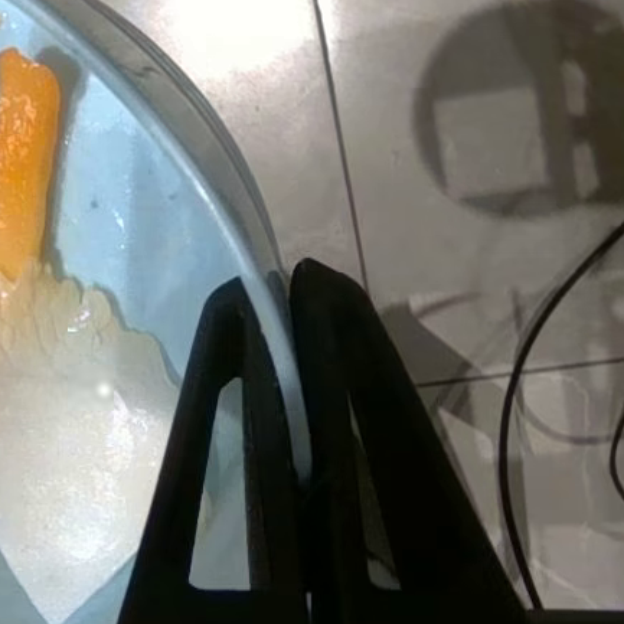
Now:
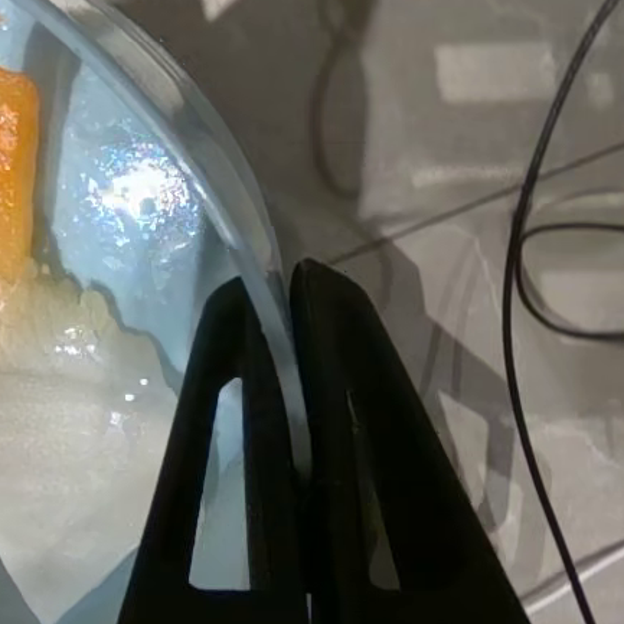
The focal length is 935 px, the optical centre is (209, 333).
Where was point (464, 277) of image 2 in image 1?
[566, 429]
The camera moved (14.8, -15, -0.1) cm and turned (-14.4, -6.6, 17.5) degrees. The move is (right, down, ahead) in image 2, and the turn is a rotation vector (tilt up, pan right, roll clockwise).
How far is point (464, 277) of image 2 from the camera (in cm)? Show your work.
Match in image 1: (566, 429)
Lens distortion: small
Corrected for the turn = (566, 429) rotated by (14.4, 6.6, -17.5) degrees = (680, 56)
Disparity in y = 56 - 277 = -221 px
Pixels from centre = 56 - 333 = -277 px
Depth = (focal length · move down - pixels from centre · move ahead) / disparity = (935 · (-15) - (-277) · (-0.1)) / (-221) = (-14025 - 27.7) / (-221) = -14052.7 / (-221) = 63.6 cm
